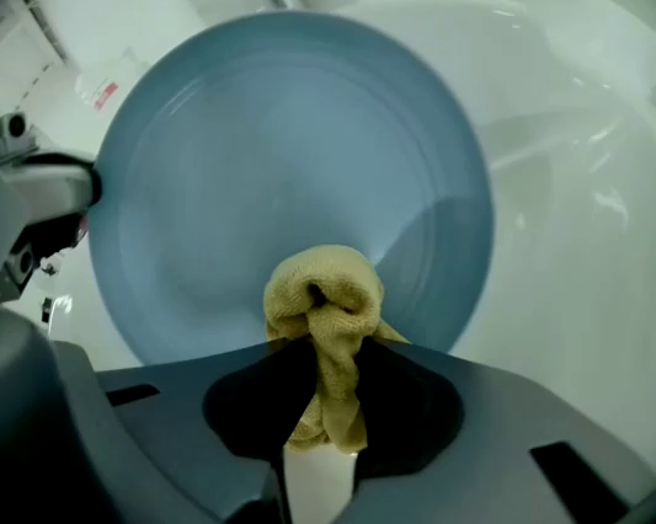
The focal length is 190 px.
Tell me the distance between the yellow terry cloth at (321,306) and pixel (326,346). I need it in metres. Return JSON.
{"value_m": 0.019}
Tell me the distance between pixel (494,300) and pixel (291,295). I need it in metres. Return JSON.
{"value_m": 0.134}
Tell me the distance between pixel (294,329) and pixel (485,357). I need it in metres. Return JSON.
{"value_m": 0.140}
Tell me the distance between pixel (325,313) and pixel (467,353). I need it in metres. Return JSON.
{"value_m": 0.111}
How far is the yellow terry cloth at (321,306) from me, looking through this camera in metres? Return JSON.
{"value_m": 0.093}
